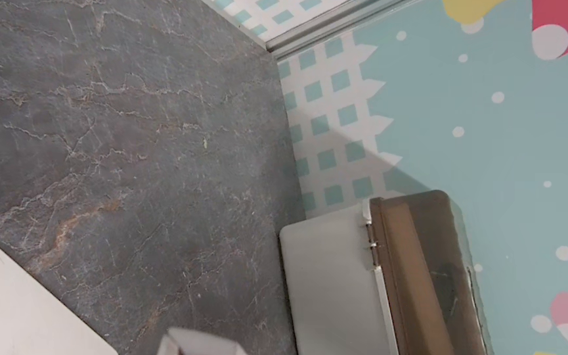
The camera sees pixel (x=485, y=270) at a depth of 713 mm.
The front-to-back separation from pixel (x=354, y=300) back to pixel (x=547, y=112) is 123 mm.
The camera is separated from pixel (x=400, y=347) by 554 mm.
